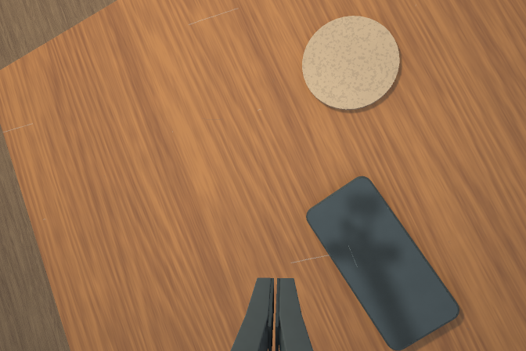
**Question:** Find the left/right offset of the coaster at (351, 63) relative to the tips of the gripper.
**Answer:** right by 69 mm

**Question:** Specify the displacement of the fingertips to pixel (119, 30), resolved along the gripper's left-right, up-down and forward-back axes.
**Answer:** left by 198 mm / up by 82 mm / forward by 376 mm

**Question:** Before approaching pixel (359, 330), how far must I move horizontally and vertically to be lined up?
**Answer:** right by 75 mm / down by 190 mm

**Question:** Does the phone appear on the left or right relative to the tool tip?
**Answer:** right

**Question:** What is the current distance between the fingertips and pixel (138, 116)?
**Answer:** about 367 mm

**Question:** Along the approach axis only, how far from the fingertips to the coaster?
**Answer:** about 298 mm

